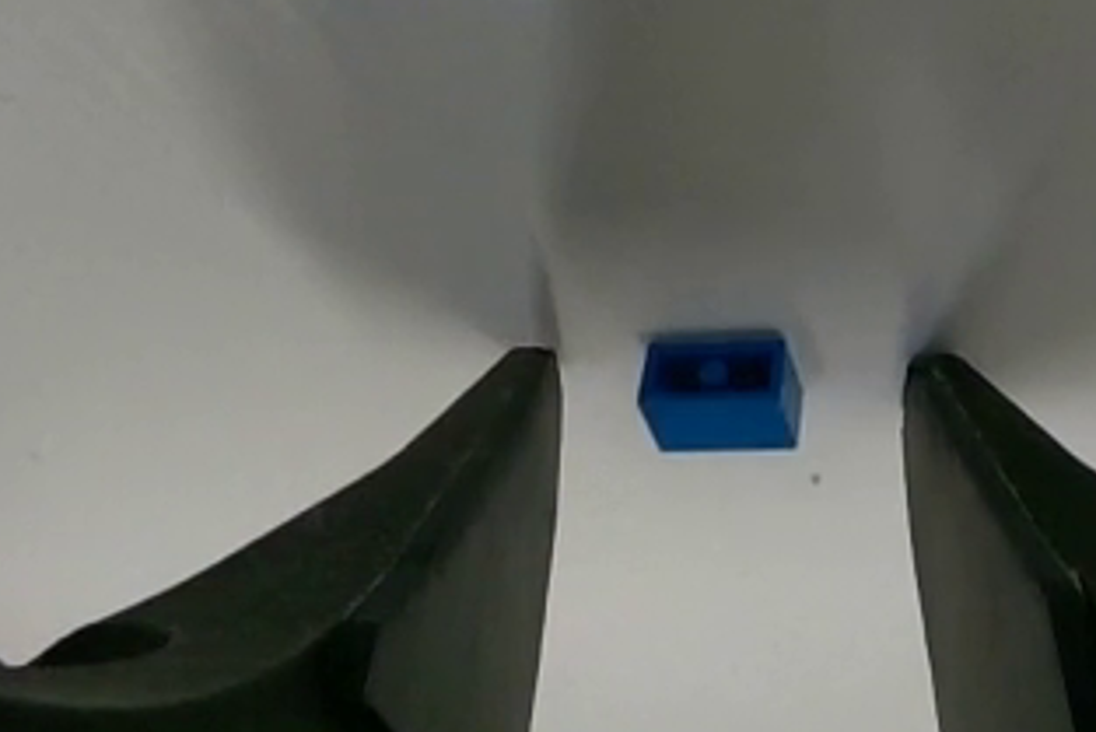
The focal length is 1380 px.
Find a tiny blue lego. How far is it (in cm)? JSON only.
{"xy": [716, 390], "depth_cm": 14.4}
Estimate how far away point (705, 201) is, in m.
0.131
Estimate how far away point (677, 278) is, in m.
0.141
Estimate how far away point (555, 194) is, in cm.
13.3
